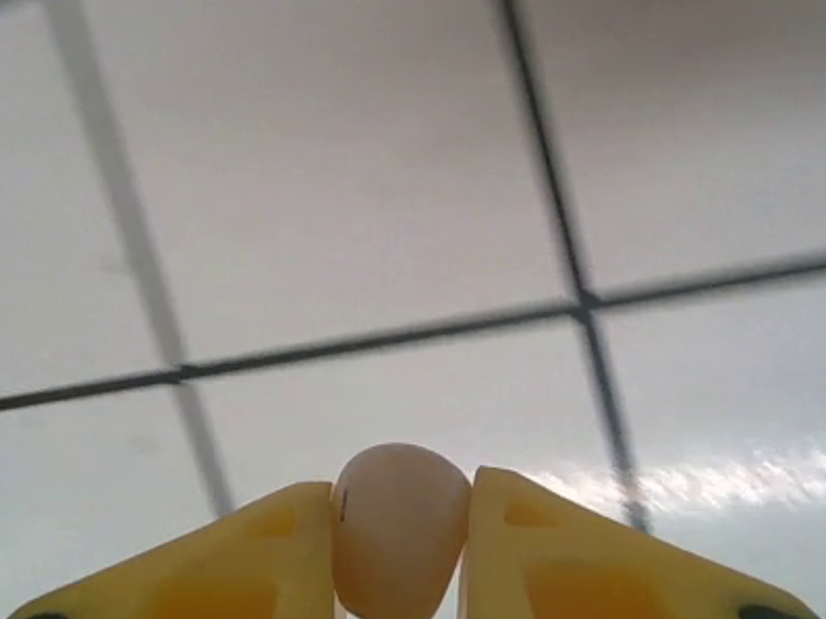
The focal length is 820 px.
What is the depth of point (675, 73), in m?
0.149
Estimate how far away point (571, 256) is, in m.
0.162
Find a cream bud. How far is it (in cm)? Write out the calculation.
Location: (401, 495)
Edges: (358, 618), (426, 448)
Size in pixels = √((426 − 358)² + (618 − 448)²) = 183 px
Real size ≈ 1.8 cm
Distance = focal length × real size / size in pixels = 820 × 1.8 / 183 = 8.1 cm
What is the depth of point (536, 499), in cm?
8.3
